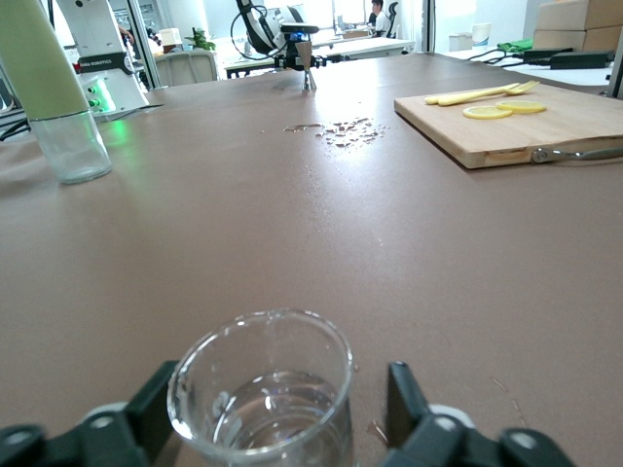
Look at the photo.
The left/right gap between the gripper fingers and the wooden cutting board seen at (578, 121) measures 11.7 inches right.
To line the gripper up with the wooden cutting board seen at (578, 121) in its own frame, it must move 6.0 inches up.
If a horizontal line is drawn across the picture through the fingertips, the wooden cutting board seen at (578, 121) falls above it.
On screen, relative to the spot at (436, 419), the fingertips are higher.
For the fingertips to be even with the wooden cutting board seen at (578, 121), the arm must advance 10.0 inches.
